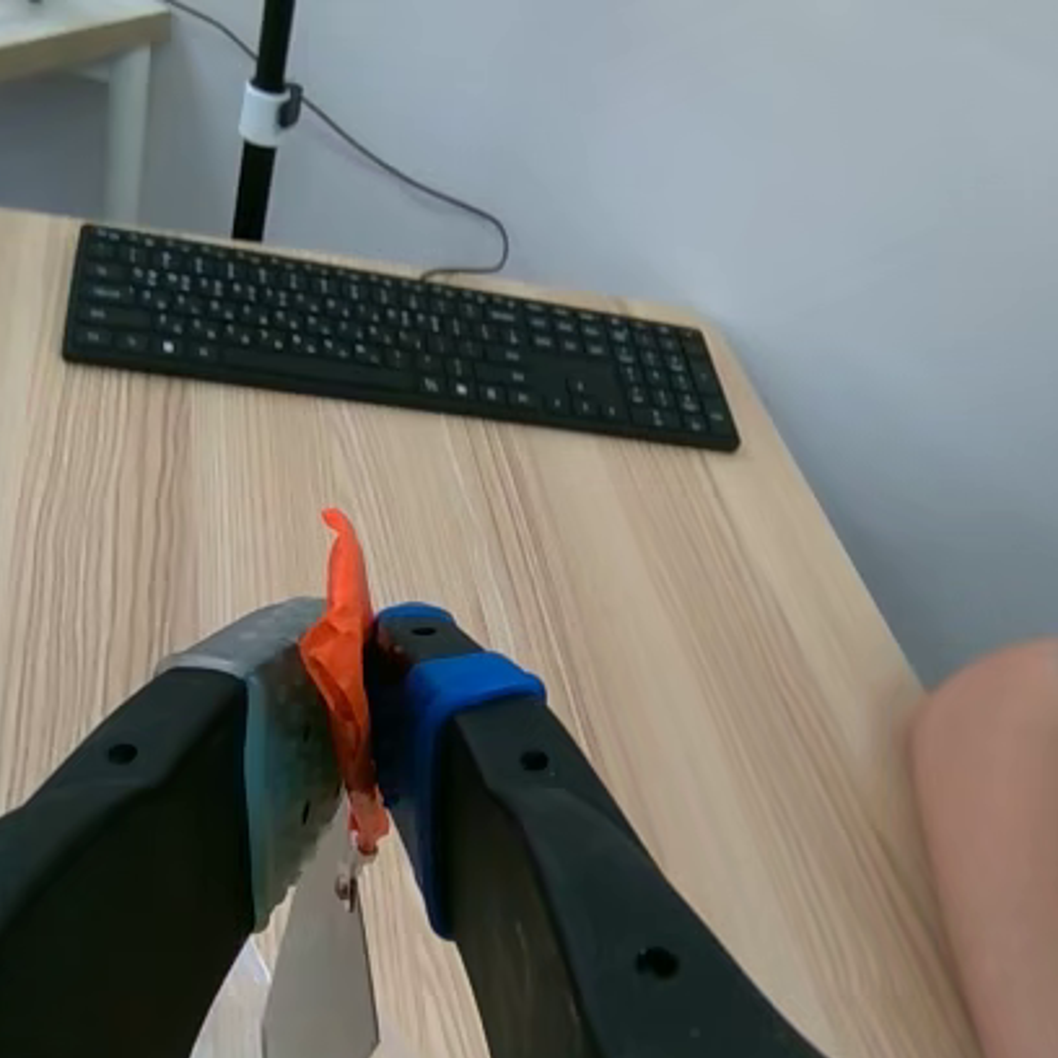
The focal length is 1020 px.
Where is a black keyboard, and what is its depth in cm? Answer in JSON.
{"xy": [162, 304], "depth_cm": 57.2}
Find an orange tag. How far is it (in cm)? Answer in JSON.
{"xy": [333, 646], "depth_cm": 11.5}
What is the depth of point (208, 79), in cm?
86.5
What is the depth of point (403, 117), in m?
0.798
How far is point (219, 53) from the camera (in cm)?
84.5
